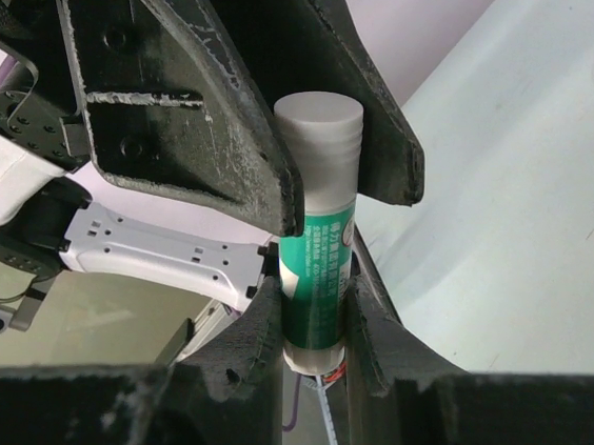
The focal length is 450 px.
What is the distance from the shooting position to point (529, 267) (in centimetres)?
39.4

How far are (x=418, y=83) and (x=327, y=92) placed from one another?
0.649m

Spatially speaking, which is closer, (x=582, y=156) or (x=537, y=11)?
(x=582, y=156)

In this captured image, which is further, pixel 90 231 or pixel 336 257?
pixel 90 231

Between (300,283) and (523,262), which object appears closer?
(300,283)

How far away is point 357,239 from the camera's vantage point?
24.67 inches

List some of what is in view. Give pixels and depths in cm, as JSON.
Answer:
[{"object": "glue stick", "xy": [321, 238], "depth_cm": 11.1}]

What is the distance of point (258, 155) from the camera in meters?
0.093

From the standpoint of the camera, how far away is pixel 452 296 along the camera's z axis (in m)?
0.450

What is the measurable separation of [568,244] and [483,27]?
0.370 m

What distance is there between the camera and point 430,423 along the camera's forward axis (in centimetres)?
4.5

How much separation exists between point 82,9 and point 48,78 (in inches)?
4.81

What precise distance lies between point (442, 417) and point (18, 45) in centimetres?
25.3

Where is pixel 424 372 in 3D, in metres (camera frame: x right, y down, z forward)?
(0.021, 0.024, 0.072)

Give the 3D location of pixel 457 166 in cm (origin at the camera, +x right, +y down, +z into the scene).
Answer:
(19.0, -6.6, 52.9)

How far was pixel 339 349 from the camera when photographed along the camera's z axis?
13.4cm

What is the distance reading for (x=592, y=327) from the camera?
1.079ft

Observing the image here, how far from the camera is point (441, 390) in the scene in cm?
4.0
